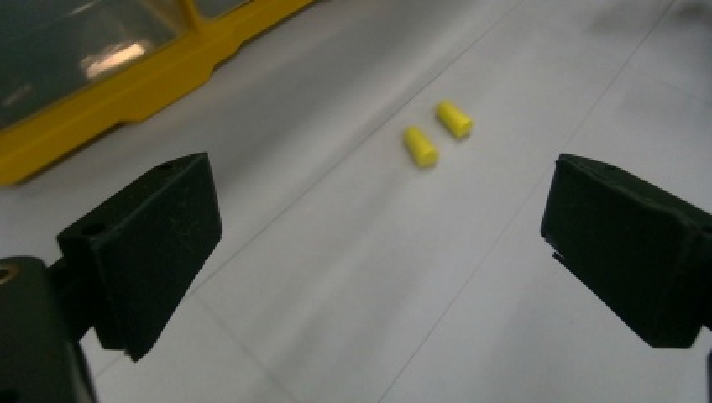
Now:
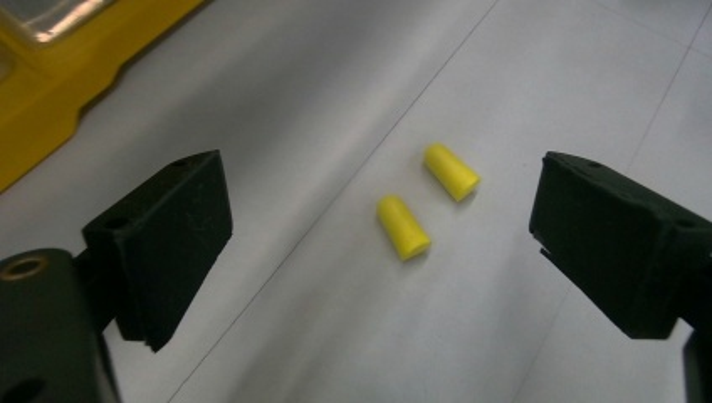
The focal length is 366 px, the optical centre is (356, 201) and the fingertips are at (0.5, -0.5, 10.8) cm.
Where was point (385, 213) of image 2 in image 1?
[408, 135]
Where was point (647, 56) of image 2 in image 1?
[596, 66]
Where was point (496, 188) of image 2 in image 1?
[485, 135]
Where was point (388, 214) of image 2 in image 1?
[410, 135]
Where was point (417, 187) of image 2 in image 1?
[430, 127]
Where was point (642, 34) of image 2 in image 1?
[593, 53]
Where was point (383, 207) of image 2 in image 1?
[407, 132]
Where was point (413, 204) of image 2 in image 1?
[427, 133]
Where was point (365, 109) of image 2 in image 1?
[397, 82]
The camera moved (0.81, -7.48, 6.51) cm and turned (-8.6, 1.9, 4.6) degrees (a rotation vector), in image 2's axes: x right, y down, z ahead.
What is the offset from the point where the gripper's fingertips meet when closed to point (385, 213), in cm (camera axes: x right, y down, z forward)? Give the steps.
Match in image 1: (408, 135)
Lens distortion: small
Corrected for the turn = (408, 135) rotated by (8.6, -1.9, -4.6) degrees = (390, 73)
Disparity in y = 73 − 213 = -140 px
Pixels from centre = 73 − 201 = -128 px
Depth = (focal length × move down − pixels from centre × move ahead) ÷ disparity = (366 × (-7.48) − (-128) × 6.51) ÷ (-140) = (-2737.68 − (-833.28)) ÷ (-140) = -1904.4 ÷ (-140) = 13.6 cm
Right of the camera = (x − centre x) × depth ÷ focal length = (385 − 356) × 13.6 ÷ 366 = 1.1 cm
Down from the camera = (y − centre y) × depth ÷ focal length = (213 − 201) × 13.6 ÷ 366 = 0.4 cm
Offset = (right, down, depth) − fingertips = (1.1, 0.4, 13.6) − (0.5, -0.5, 10.8) = (0.6, 0.9, 2.8) cm
Between the fingers? no
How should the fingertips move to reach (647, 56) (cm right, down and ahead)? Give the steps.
Match in image 1: (596, 66)
Lens distortion: small
Corrected for the turn = (596, 66) rotated by (8.6, -1.9, -4.6) degrees = (582, -17)
Disparity in y = -17 − 56 = -73 px
Pixels from centre = -17 − 201 = -218 px
Depth = (focal length × move down − pixels from centre × move ahead) ÷ disparity = (366 × (-7.48) − (-218) × 6.51) ÷ (-73) = (-2737.68 − (-1419.18)) ÷ (-73) = -1318.5 ÷ (-73) = 18.1 cm
Right of the camera ≈ 14.6 cm
Down from the camera ≈ -7.3 cm
Offset = (right, down, depth) − fingertips = (14.6, -7.3, 18.1) − (0.5, -0.5, 10.8) = (14.1, -6.8, 7.3) cm
Between the fingers? no
